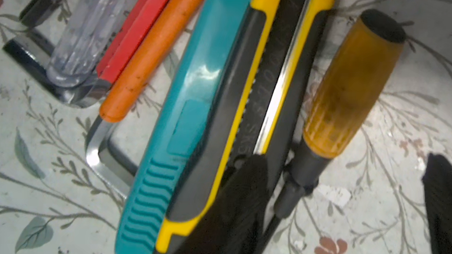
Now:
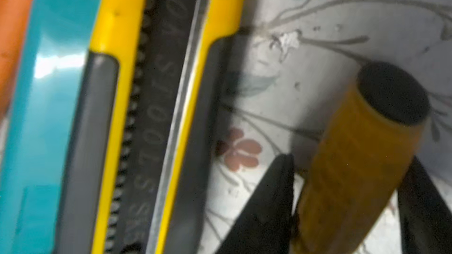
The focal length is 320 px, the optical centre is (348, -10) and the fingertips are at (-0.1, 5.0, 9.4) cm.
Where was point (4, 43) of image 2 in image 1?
[186, 6]
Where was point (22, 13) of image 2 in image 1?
out of view
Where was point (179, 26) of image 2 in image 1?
[296, 3]
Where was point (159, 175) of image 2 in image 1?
[268, 104]
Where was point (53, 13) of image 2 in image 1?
out of view
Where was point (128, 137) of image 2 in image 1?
[257, 71]
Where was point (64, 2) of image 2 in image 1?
out of view
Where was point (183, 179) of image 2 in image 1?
[283, 110]
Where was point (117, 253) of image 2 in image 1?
[233, 159]
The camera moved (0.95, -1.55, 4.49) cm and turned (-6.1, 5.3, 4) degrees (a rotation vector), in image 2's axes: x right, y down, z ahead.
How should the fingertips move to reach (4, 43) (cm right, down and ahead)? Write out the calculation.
Same point in image 1: (186, 6)
Lens distortion: small
Without the rotation = (186, 6) rotated by (6.1, -5.3, -4) degrees = (148, -15)
Shift in x = 148 - 4 = 144 px
Pixels from centre = 148 - 348 = -200 px
Depth = (focal length × move right - pixels from centre × move ahead) / shift = (320 × 0.95 - (-200) × 4.49) / 144 = (304 - (-898)) / 144 = 1202 / 144 = 8.3 cm
Right of the camera = (x - centre x) × depth / focal length = (4 - 348) × 8.3 / 320 = -8.9 cm
Down from the camera = (y - centre y) × depth / focal length = (43 - (-10)) × 8.3 / 320 = 1.4 cm
Offset = (right, down, depth) - fingertips = (-8.9, 1.4, 8.3) - (-0.1, 5.0, 9.4) = (-8.8, -3.6, -1.1) cm
Would the fingertips close on that exact spot? no
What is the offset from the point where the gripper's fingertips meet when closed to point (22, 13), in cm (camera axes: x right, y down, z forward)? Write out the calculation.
Same point in image 1: out of view, so can't triangulate
Estimated depth ≈ 8.1 cm
Right of the camera = (x - centre x) × depth / focal length = (22 - 348) × 8.1 / 320 = -8.3 cm
Down from the camera = (y - centre y) × depth / focal length = (13 - (-10)) × 8.1 / 320 = 0.6 cm
Offset = (right, down, depth) - fingertips = (-8.3, 0.6, 8.1) - (-0.1, 5.0, 9.4) = (-8.2, -4.4, -1.3) cm
Would the fingertips close on that exact spot? no
